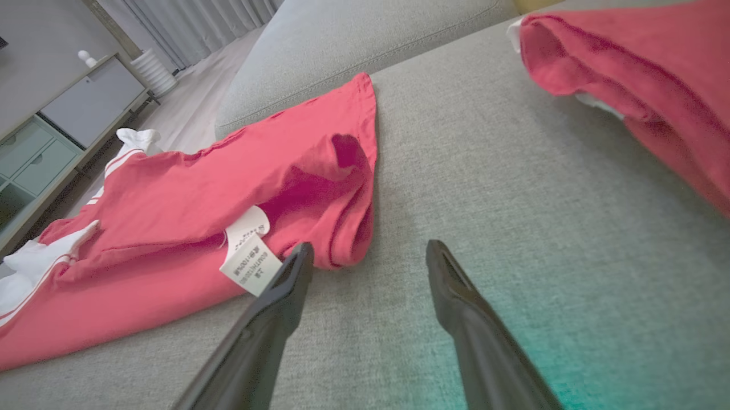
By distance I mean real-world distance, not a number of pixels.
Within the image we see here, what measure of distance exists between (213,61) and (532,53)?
350.9 cm

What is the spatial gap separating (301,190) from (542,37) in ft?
0.460

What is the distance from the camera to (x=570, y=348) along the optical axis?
0.289ft

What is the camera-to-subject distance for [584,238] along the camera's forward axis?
105 millimetres

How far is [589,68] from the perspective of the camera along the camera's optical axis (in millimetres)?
104

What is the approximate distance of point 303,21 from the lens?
55.7 centimetres

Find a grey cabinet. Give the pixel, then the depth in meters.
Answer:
(57, 114), 1.689 meters

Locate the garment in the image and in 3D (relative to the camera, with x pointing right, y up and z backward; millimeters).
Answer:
(227,187), at (-108, 32, -220)

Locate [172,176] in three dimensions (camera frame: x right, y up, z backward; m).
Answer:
(-0.198, 0.052, -0.284)

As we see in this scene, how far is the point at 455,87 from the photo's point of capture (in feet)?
0.650

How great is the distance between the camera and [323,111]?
0.818 ft

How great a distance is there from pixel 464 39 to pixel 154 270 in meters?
0.328

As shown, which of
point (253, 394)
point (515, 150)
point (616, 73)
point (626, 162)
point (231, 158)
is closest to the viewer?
point (253, 394)

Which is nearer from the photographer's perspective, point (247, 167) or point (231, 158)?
point (247, 167)

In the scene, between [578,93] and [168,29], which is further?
[168,29]

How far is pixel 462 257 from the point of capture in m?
0.118

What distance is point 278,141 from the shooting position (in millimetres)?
246

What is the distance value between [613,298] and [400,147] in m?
0.128

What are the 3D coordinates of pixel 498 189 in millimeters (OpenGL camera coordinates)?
(62, 18, -131)

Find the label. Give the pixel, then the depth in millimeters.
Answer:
[248, 261], 127 millimeters
